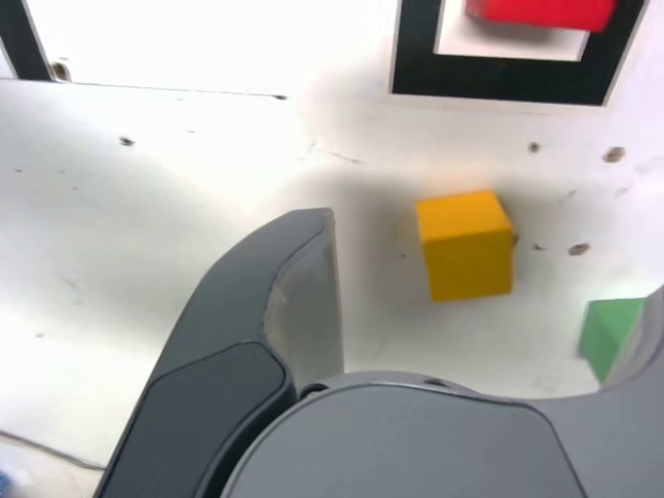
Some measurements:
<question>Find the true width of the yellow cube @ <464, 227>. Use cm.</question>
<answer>Something like 4.0 centimetres.</answer>
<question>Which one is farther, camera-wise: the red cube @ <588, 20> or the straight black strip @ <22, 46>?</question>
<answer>I think the straight black strip.</answer>
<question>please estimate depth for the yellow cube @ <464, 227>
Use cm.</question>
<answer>Maybe 18.8 centimetres.</answer>
